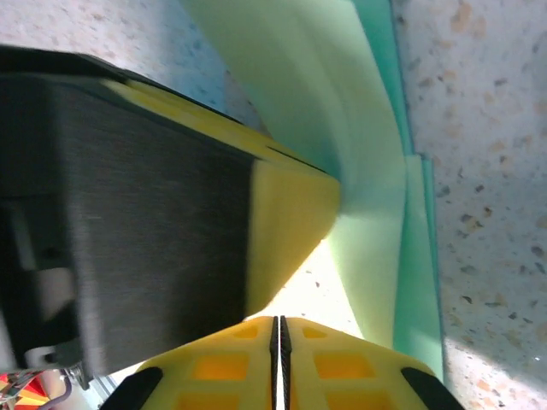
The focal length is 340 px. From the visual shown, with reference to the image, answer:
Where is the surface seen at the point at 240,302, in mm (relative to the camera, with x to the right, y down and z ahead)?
(-7, 20, 72)

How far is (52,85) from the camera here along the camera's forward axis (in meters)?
0.047

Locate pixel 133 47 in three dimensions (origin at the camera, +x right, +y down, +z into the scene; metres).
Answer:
(-0.064, -0.074, 0.151)

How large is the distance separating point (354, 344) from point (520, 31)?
71mm

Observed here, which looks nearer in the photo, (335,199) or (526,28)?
(526,28)

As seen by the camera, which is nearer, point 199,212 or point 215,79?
point 199,212

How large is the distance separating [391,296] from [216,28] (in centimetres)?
10.6

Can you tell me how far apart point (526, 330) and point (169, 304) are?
0.268 feet

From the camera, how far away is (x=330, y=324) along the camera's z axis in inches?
4.66

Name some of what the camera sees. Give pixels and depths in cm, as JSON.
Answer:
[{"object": "paper plane", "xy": [377, 171], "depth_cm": 9.1}]

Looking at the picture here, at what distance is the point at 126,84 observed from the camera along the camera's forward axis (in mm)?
82

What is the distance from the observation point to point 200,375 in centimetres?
6.7

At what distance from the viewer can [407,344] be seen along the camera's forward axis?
100mm

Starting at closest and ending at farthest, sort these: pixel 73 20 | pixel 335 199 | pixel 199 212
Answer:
pixel 199 212, pixel 335 199, pixel 73 20

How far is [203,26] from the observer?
0.119m

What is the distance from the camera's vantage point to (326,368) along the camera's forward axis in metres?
0.068

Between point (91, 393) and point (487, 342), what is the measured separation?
445 millimetres

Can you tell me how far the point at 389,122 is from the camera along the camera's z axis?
85 mm
